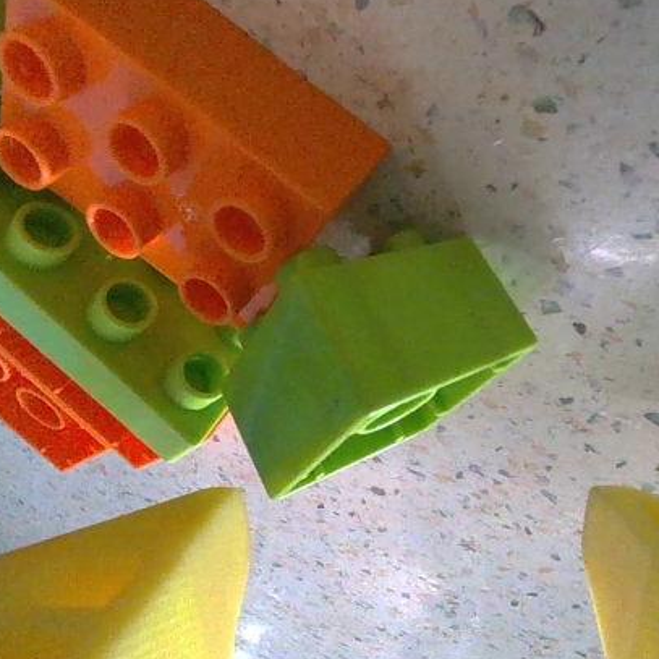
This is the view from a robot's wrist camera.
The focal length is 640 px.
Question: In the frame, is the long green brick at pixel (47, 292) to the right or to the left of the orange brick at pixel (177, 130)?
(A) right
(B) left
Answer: B

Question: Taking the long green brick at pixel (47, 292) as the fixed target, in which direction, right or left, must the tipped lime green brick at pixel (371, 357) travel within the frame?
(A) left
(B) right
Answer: A

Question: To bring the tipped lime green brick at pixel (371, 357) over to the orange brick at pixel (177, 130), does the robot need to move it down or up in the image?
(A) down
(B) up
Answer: B

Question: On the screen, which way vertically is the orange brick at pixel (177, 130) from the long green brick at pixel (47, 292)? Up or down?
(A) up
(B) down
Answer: A

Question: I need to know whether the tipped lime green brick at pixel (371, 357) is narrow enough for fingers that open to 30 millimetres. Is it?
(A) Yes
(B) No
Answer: B

